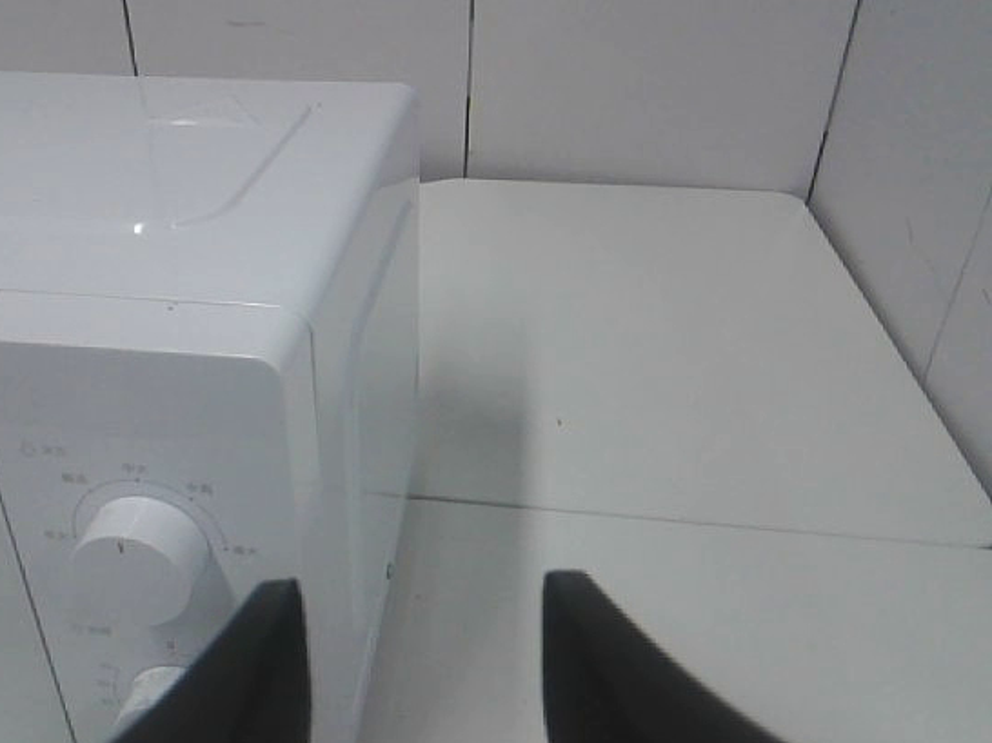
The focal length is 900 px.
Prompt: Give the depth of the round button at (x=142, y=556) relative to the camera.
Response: About 0.260 m from the camera.

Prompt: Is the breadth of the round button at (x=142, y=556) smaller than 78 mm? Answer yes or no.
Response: yes

